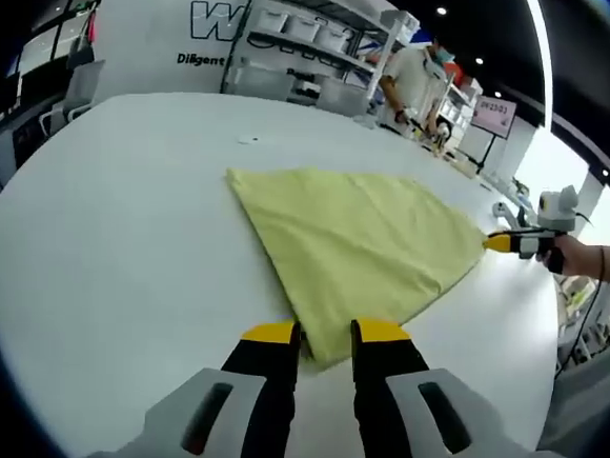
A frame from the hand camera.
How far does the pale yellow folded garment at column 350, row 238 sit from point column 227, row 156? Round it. 20 centimetres.
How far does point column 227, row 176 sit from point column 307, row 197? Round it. 10 centimetres.
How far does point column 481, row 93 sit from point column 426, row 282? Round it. 573 centimetres.
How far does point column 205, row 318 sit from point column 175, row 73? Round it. 257 centimetres.
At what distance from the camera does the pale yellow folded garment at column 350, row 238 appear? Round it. 19 centimetres.
